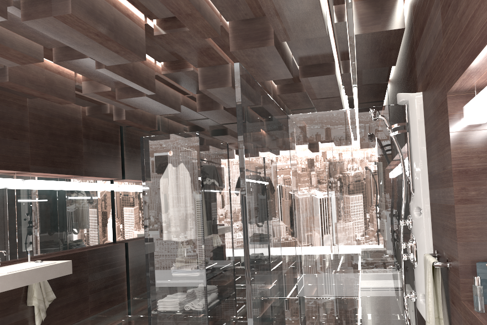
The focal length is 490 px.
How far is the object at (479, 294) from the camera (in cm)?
195.8
